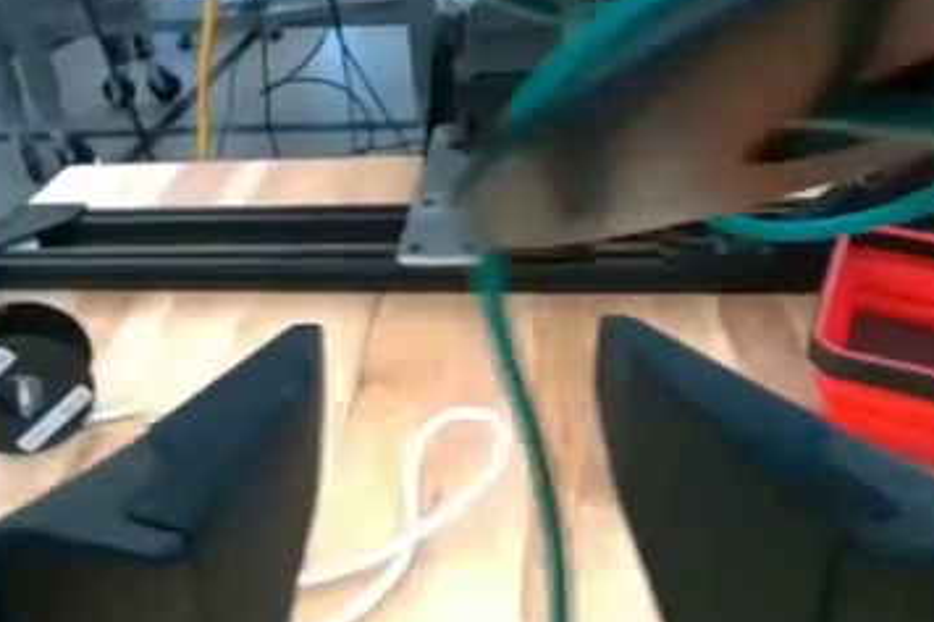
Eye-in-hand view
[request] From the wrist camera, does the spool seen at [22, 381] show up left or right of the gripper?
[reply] left
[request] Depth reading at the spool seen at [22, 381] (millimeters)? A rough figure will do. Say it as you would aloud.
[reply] four hundred one millimetres
